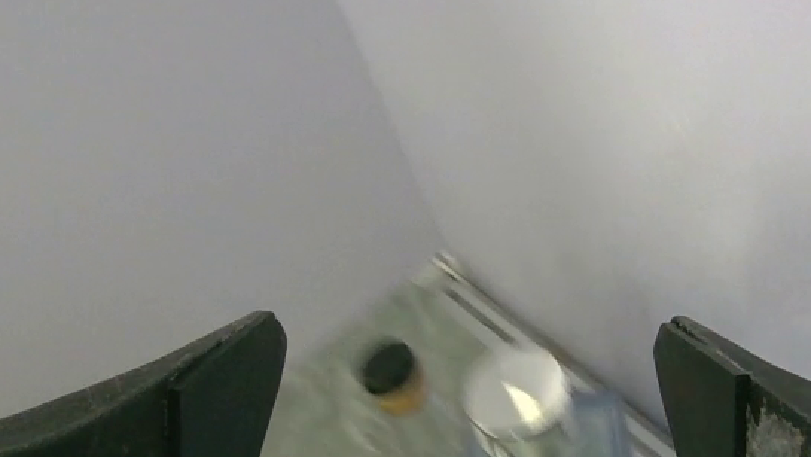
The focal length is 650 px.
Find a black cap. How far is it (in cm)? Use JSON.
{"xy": [387, 368], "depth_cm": 30.2}
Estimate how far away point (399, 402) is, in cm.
30.3
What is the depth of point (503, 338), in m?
0.638
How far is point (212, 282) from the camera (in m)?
0.596
